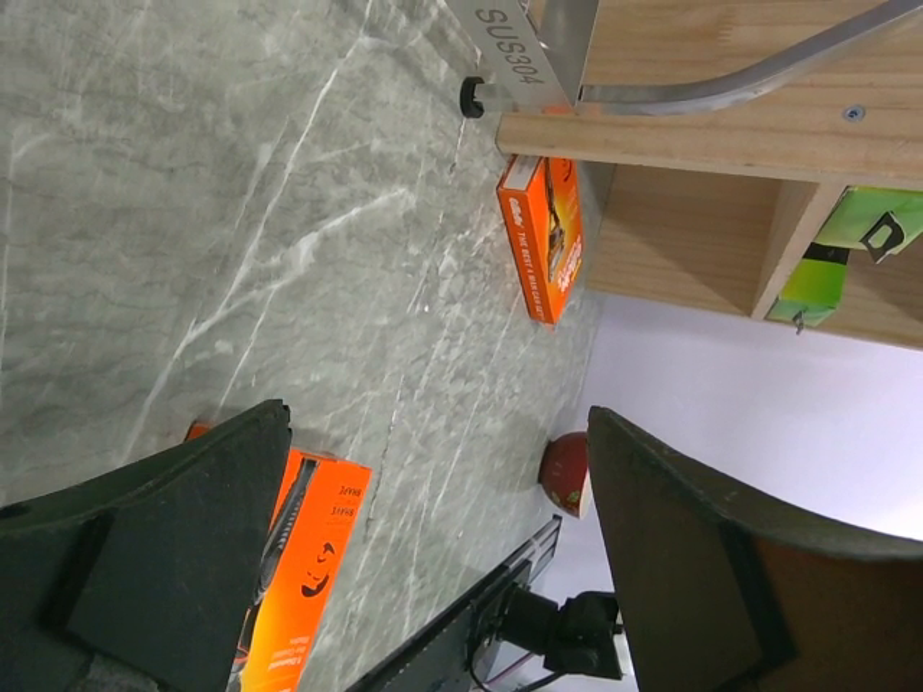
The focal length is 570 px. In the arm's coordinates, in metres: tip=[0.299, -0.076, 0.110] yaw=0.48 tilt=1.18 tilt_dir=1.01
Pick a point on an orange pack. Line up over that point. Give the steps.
Orange pack: at (537, 191)
Spot straight below the gripper: (172, 349)
Offset right in the image ≈ 0.297 m
Offset up in the image ≈ 0.021 m
Image right, in the arm's axes = (cos(yaw), sin(yaw)) = (cos(0.48), sin(0.48)) = (0.887, 0.462)
Image up, in the arm's axes = (-sin(yaw), cos(yaw)) = (-0.462, 0.887)
Move = offset right × image right + offset up × image up = 0.297 × (0.887, 0.462) + 0.021 × (-0.462, 0.887) = (0.254, 0.156) m
New position = tip + move = (0.299, -0.076) + (0.254, 0.156) = (0.553, 0.080) m
Distance to move = √(0.254² + 0.156²) = 0.298 m
Lined up before the move (within 0.02 m)? 0.298 ≥ 0.02, so no
